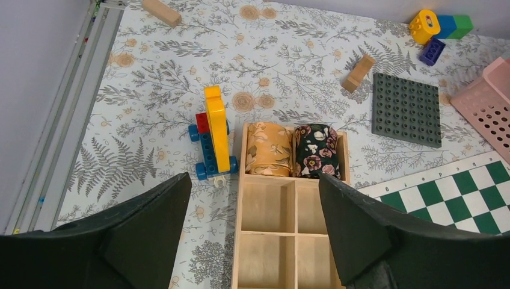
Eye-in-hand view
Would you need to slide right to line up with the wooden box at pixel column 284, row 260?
yes
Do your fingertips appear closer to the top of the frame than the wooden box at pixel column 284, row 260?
yes
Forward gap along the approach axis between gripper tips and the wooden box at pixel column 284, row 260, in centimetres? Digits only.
3.3
